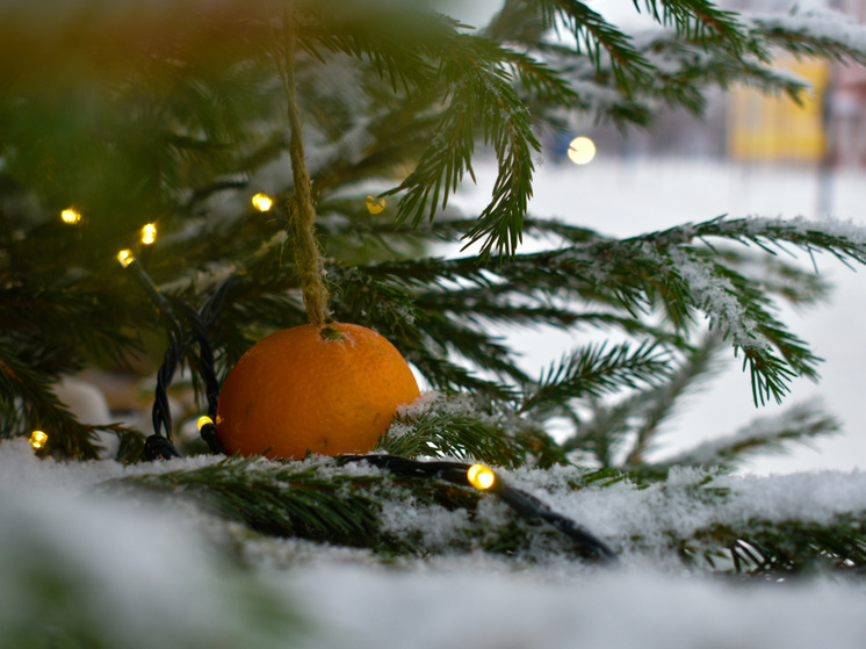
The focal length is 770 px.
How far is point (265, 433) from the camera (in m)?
0.223
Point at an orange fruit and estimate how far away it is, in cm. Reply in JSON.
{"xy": [314, 392], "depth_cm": 22.0}
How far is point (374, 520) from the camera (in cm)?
19.4
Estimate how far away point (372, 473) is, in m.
0.199
